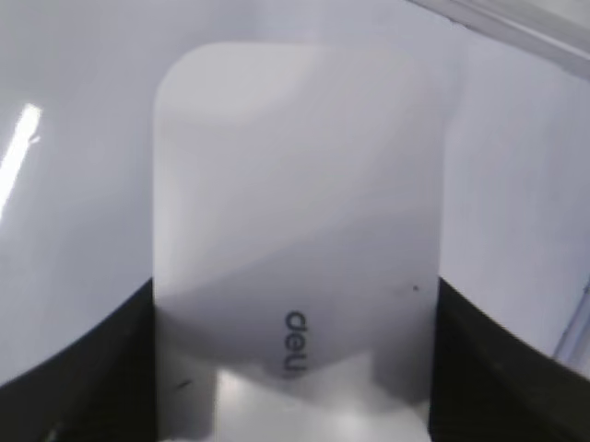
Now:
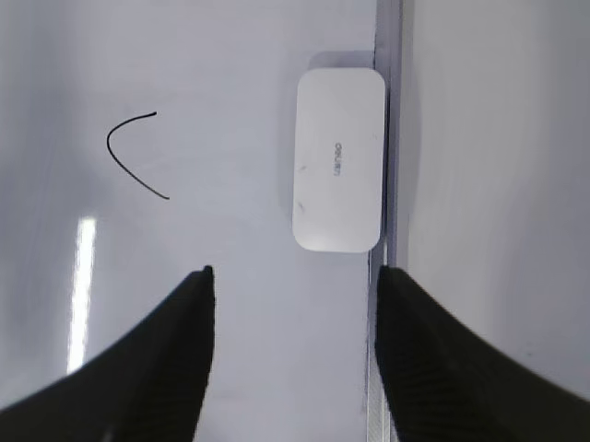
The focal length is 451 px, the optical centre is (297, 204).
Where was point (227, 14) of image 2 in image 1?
[466, 131]
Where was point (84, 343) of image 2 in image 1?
out of view
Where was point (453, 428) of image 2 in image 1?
on the gripper
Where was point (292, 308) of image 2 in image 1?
out of view
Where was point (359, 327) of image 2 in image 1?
out of view
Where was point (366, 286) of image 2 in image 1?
out of view
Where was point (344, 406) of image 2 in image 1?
out of view
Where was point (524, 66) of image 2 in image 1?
out of view
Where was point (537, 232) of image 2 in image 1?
out of view
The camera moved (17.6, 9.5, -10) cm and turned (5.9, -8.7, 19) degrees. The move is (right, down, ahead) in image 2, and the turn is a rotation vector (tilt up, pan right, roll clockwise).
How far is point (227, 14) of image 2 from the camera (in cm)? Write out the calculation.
Match in image 1: (466, 131)
Lens distortion: small
With the camera's turn undone = (466, 131) rotated by (-5.9, 8.7, -19) degrees = (516, 109)
Parallax in x = 516 − 227 = 289 px
Pixels from centre = 516 − 297 = 219 px
Depth = (focal length × move right − pixels from centre × move ahead) / parallax = (451 × 17.6 − 219 × (-10)) / 289 = (7937.6 − (-2190)) / 289 = 10127.6 / 289 = 35.0 cm
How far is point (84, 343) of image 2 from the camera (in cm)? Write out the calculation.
Match in image 1: out of view, so can't triangulate
Depth ≈ 37.0 cm
